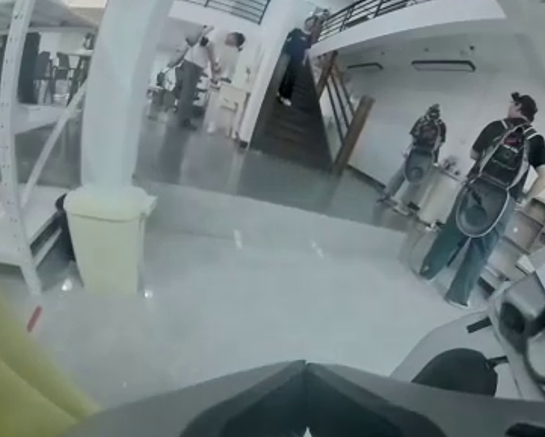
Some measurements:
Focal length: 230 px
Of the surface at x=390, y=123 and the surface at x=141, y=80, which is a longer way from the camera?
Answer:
the surface at x=390, y=123
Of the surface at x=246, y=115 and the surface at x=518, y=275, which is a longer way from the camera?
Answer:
the surface at x=246, y=115
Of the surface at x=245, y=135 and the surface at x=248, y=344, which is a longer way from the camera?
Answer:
the surface at x=245, y=135
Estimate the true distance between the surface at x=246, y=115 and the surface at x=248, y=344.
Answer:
approximately 2.88 metres
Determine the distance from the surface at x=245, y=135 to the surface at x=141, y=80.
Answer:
approximately 2.12 metres
